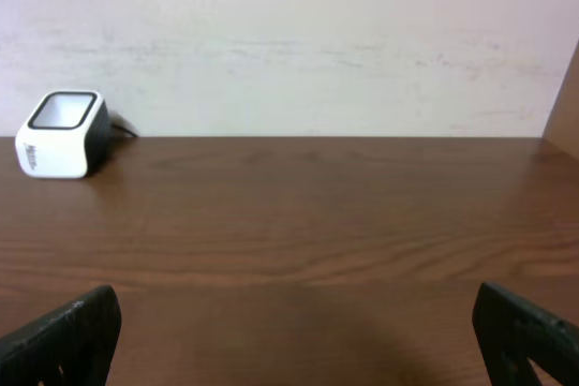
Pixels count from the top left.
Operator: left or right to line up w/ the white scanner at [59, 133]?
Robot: left
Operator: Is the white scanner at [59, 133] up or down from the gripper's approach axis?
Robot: down
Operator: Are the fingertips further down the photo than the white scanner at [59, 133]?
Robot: yes
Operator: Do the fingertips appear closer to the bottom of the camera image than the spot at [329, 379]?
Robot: no
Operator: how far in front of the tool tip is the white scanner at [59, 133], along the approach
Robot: approximately 0.339 metres
